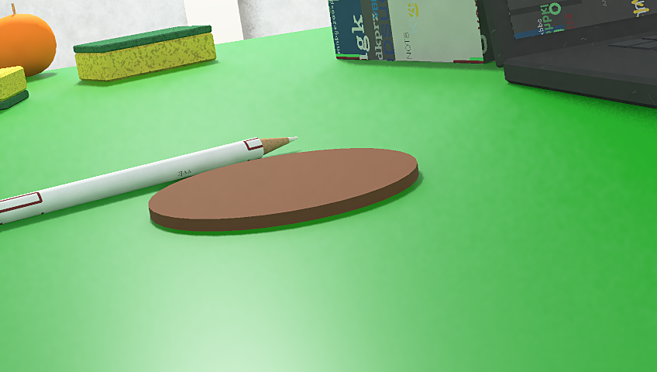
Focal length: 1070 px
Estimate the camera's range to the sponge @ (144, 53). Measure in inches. 33.6 inches
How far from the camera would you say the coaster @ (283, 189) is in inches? 13.9 inches
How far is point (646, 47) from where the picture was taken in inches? 19.2 inches
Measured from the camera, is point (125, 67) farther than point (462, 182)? yep
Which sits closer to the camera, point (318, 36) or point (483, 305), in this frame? point (483, 305)
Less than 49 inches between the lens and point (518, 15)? yep
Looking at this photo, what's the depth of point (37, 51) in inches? 38.8 inches
